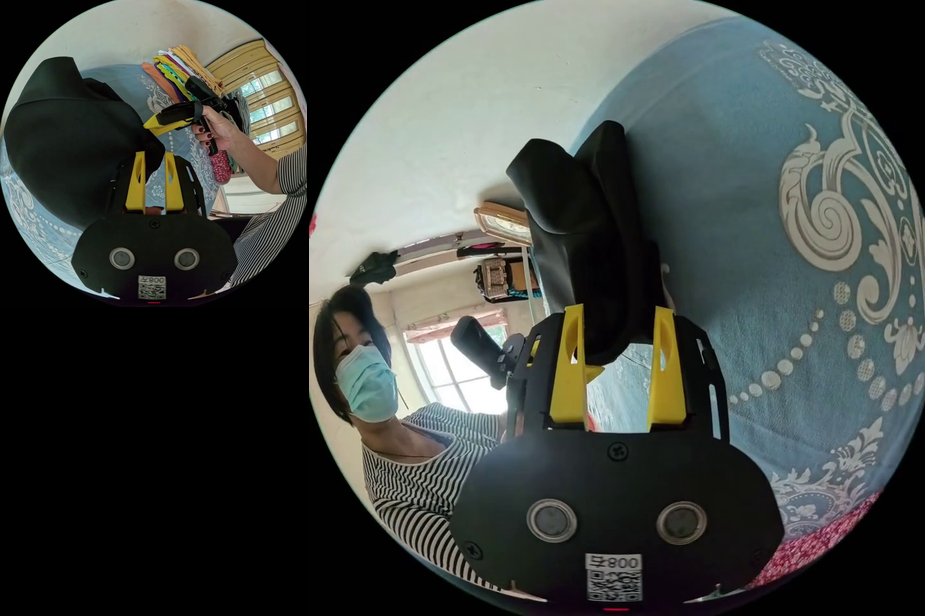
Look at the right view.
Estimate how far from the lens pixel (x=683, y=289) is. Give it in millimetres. 221 mm
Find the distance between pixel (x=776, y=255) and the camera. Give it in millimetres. 117 mm
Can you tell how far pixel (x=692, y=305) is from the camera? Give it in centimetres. 21.5 cm
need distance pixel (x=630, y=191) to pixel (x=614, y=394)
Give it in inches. 19.6 in
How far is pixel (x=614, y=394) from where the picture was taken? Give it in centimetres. 50.1 cm
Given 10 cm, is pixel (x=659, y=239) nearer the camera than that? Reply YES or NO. NO
